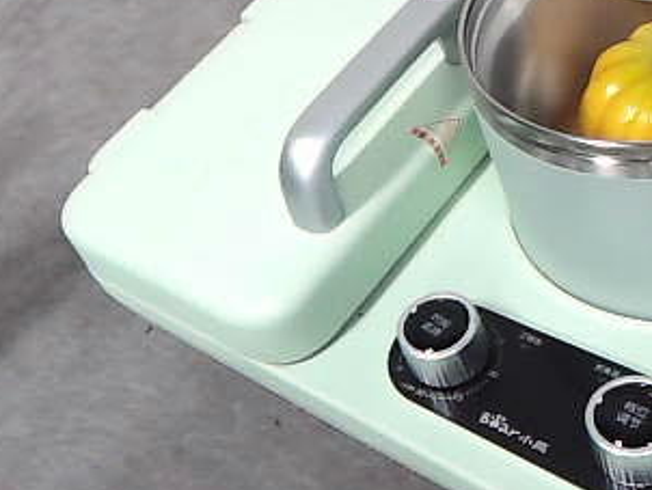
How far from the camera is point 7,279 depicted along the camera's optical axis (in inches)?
23.92

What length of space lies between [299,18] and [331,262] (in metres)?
0.172

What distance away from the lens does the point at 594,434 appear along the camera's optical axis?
1.052 feet

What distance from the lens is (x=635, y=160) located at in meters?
0.307

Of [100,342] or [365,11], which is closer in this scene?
[365,11]

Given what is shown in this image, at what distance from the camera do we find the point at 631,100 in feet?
1.190

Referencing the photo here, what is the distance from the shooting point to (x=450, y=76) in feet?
1.422

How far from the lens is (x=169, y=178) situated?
470mm

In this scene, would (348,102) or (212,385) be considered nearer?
(348,102)

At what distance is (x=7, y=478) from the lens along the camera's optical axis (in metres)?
0.501

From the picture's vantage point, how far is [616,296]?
0.363 metres

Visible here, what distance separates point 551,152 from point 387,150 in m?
0.105

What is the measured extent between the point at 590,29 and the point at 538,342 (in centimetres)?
12.5

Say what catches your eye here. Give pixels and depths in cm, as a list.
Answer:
- wide flat hinged cover [249,191]: 44.2 cm
- silver handle [352,113]: 39.9 cm

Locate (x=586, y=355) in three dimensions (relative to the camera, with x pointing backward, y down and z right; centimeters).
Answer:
(-36.1, 4.1, 9.8)

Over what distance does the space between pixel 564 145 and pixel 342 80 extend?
12.0 cm

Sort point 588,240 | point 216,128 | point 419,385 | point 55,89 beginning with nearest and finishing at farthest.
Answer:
point 588,240 < point 419,385 < point 216,128 < point 55,89

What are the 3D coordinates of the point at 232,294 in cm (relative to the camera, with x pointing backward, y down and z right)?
(-40.8, 2.1, -3.9)
